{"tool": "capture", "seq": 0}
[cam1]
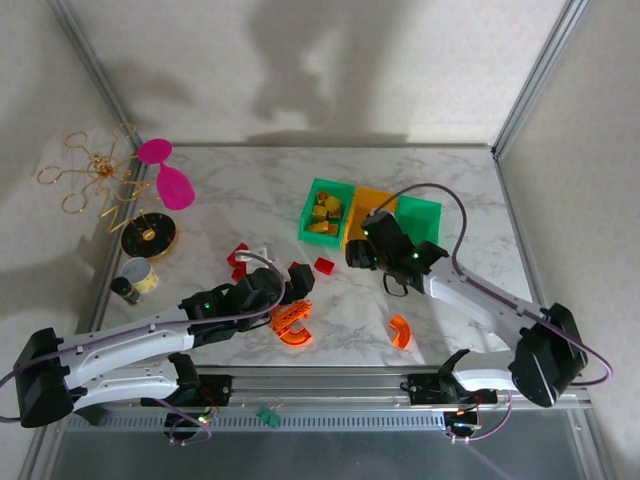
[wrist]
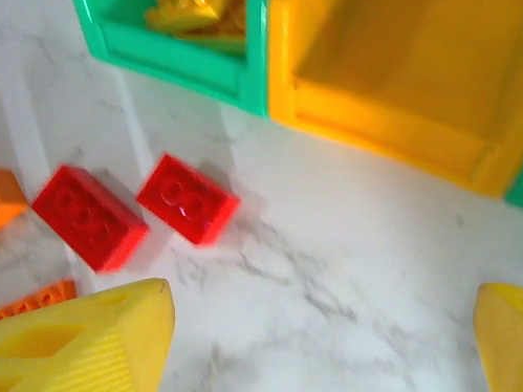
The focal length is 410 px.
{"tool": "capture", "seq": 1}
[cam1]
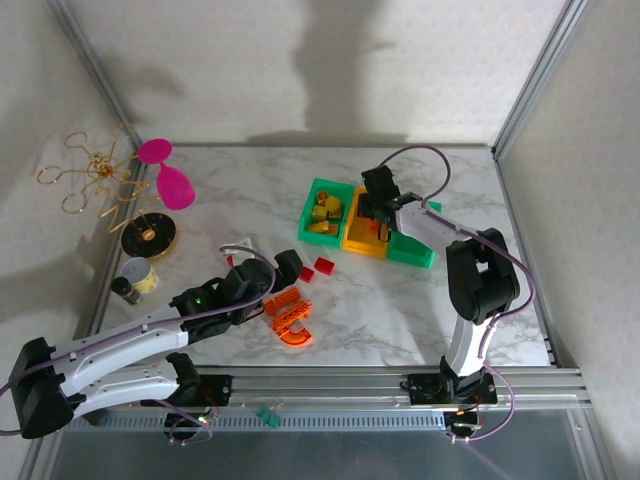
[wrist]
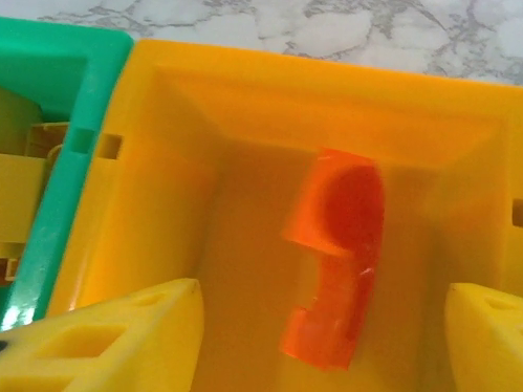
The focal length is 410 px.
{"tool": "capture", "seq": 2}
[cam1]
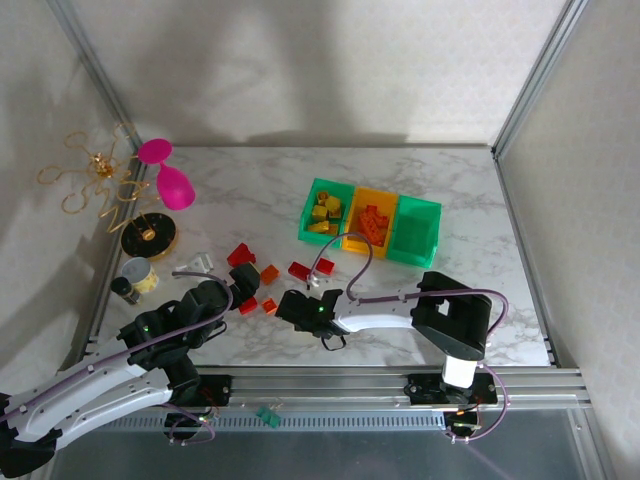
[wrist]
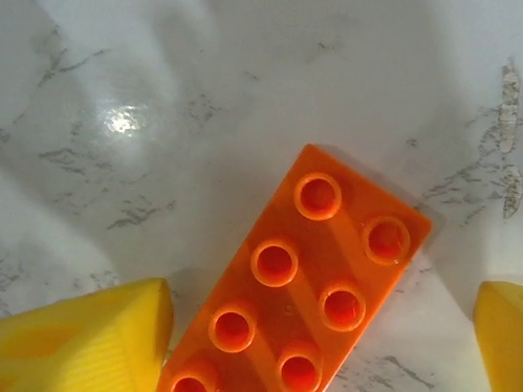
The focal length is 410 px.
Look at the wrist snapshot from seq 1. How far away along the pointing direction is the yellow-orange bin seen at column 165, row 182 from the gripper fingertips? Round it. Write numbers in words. Two inches.
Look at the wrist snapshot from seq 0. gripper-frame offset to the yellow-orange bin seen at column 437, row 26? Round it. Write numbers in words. Right three inches, then up one inch, then forward seven inches.
